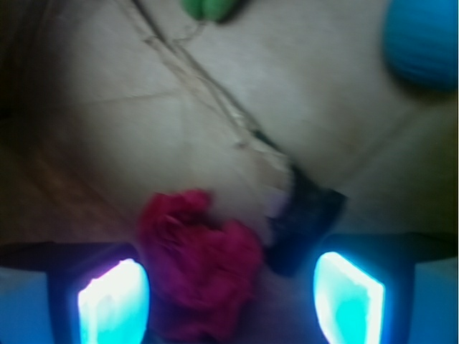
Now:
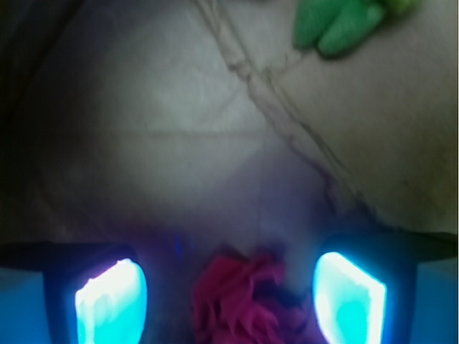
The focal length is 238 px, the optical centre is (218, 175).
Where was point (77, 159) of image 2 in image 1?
[61, 125]
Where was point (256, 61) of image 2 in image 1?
[166, 35]
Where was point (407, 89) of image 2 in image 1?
[294, 36]
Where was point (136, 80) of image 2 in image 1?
[88, 62]
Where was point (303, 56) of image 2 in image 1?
[200, 25]
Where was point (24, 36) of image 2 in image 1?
[16, 43]
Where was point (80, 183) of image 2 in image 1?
[65, 142]
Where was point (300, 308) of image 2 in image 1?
[220, 230]
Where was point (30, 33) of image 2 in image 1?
[19, 40]
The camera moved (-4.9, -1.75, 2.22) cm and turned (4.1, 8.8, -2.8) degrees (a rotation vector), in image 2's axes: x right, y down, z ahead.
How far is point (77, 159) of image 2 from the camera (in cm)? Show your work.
Same point in image 1: (61, 125)
Lens distortion: too large to triangulate
Estimated depth ≈ 9.3 cm
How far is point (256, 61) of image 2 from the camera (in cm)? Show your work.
Same point in image 1: (166, 35)
Lens distortion: too large to triangulate
Estimated depth ≈ 8.0 cm
